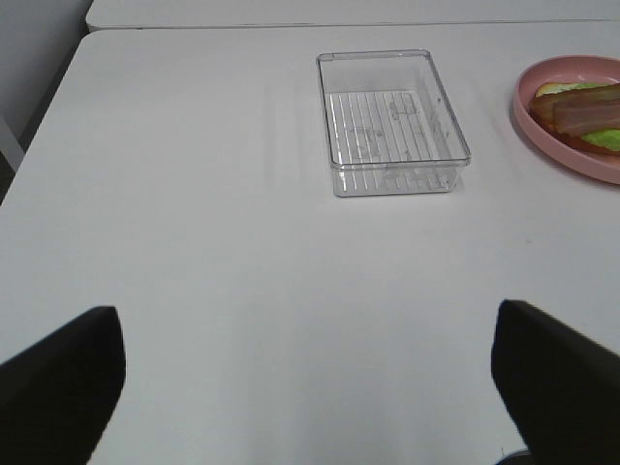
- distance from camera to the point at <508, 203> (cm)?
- Close to 47.7 cm.
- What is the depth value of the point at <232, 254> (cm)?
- 43.4 cm or so.
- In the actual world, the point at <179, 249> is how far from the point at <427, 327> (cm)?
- 22.7 cm or so.
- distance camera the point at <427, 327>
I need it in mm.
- Roughly 388 mm.
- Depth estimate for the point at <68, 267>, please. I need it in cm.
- The depth is 42.3 cm.
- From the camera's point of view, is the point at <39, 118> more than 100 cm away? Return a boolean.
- False
